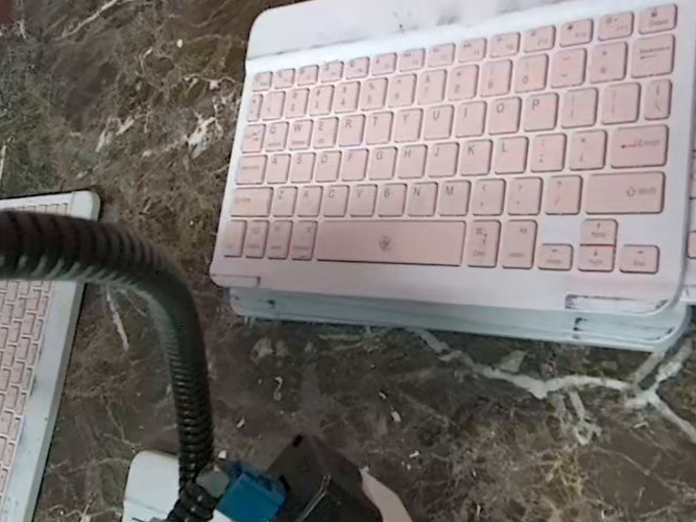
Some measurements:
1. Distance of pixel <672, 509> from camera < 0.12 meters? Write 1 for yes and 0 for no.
0
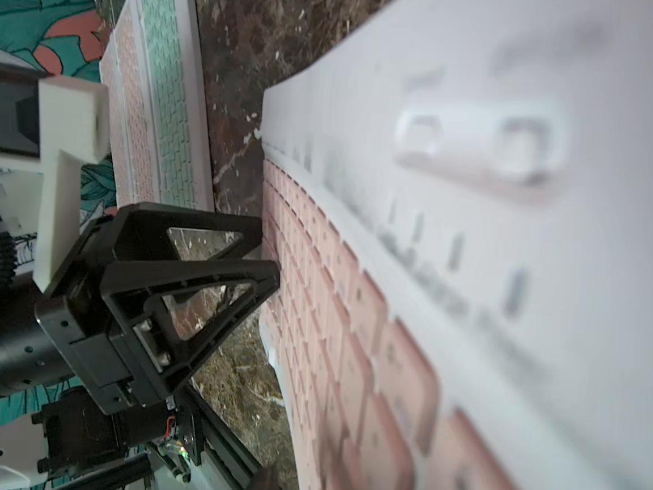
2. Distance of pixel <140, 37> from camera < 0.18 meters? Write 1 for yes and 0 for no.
0
